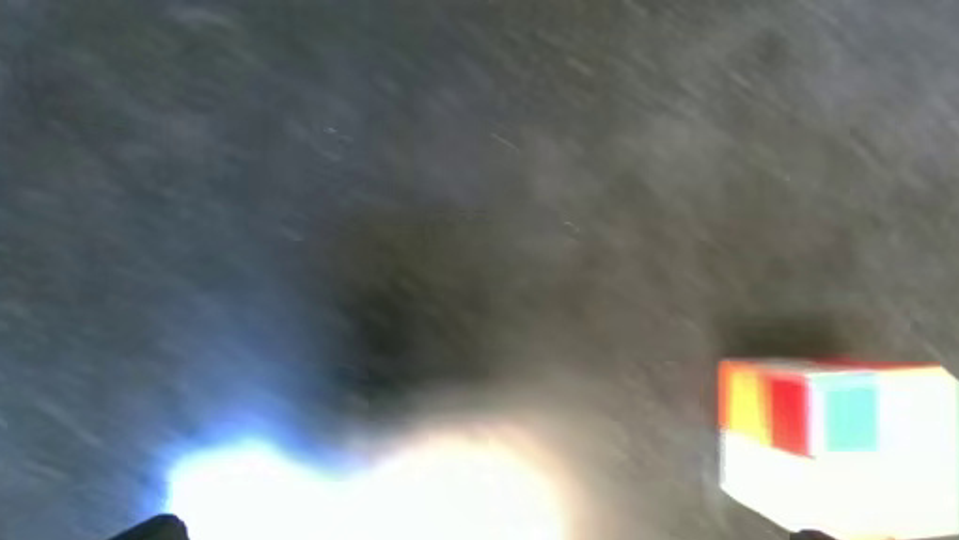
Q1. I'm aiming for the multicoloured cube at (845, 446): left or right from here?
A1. Hmm, right.

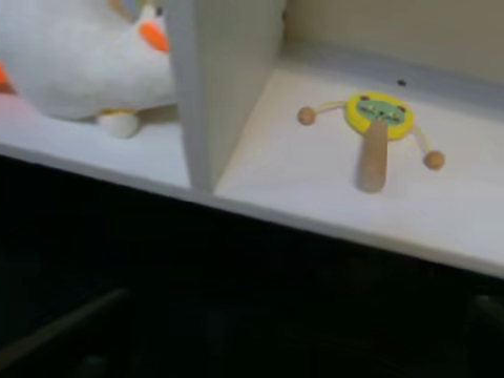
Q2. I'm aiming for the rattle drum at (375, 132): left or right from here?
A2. Hmm, right.

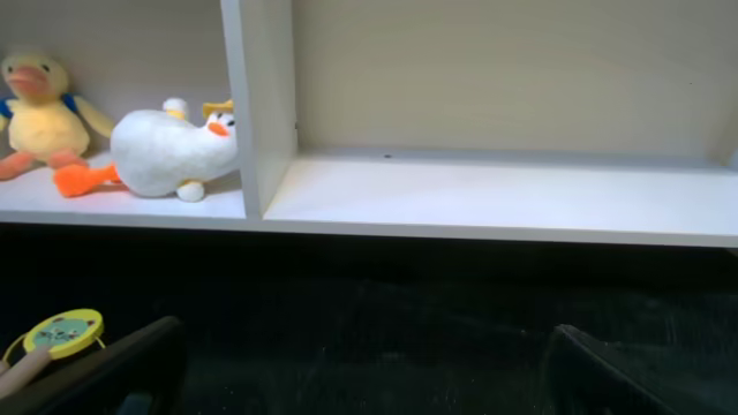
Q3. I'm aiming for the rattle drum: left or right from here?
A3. Hmm, left.

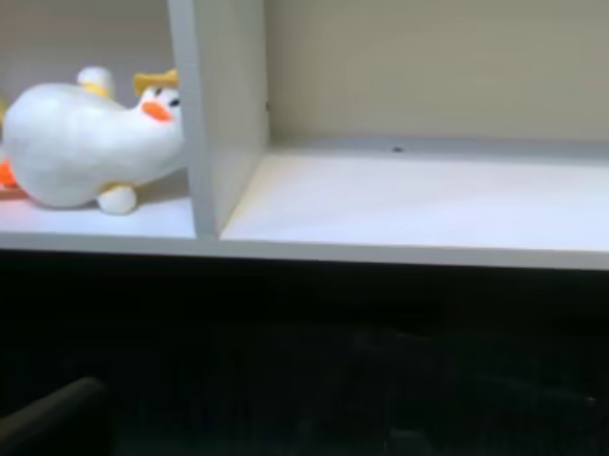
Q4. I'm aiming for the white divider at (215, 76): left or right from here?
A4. Hmm, left.

